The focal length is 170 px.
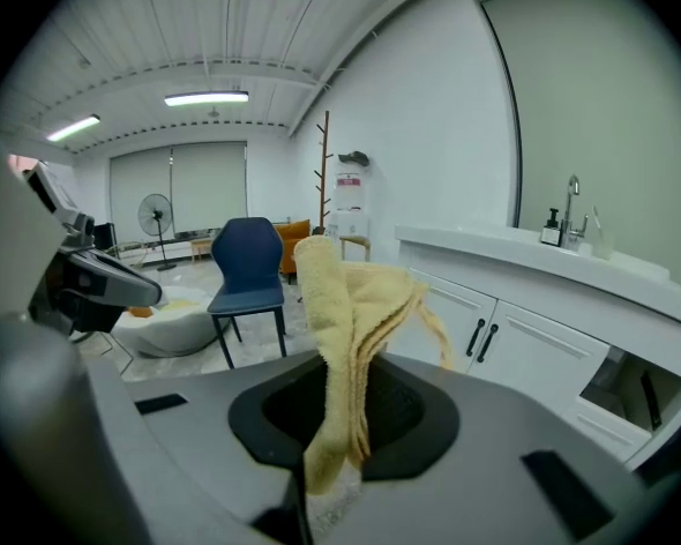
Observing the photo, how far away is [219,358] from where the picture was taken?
38.38 inches

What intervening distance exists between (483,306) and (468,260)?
0.128 meters

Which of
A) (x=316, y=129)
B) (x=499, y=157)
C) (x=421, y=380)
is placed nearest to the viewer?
(x=421, y=380)

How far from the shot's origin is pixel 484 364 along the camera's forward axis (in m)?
0.367

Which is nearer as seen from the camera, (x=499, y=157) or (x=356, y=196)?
(x=499, y=157)

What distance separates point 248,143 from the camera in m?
3.122

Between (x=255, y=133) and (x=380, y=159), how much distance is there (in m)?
3.699

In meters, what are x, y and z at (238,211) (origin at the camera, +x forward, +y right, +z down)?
(3.547, -2.342, -1.350)

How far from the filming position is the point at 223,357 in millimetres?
989

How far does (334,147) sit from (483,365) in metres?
2.408

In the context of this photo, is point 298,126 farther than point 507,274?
Yes

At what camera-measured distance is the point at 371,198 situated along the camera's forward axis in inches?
56.03

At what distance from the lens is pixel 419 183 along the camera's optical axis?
3.192 ft

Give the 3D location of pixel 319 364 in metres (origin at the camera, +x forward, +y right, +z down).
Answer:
(0.085, -0.011, 0.048)

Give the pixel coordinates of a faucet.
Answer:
[567,229]

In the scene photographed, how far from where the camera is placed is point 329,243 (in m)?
0.097

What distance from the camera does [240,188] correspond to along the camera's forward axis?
3.420m

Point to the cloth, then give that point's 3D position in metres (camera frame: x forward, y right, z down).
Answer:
(341, 308), at (0.092, 0.000, 0.019)

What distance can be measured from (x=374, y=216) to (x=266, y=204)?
325.7cm
